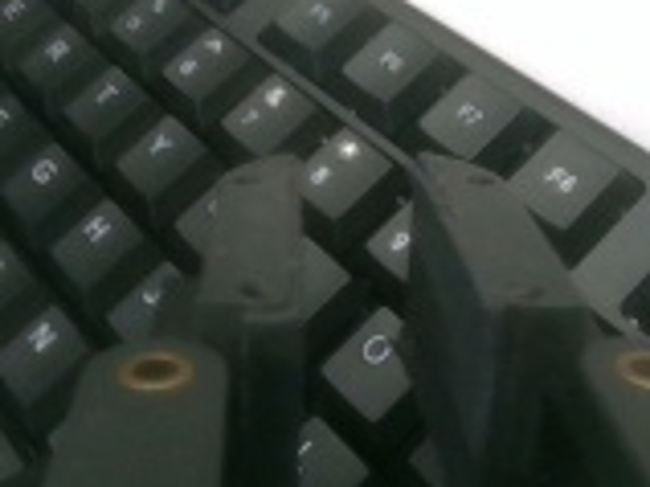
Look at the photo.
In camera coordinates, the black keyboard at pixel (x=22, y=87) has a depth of 7.1 in.
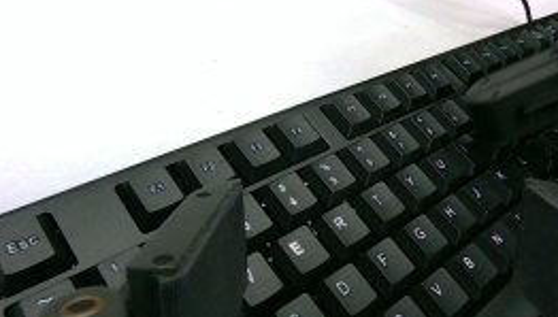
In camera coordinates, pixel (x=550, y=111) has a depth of 6.9 in.
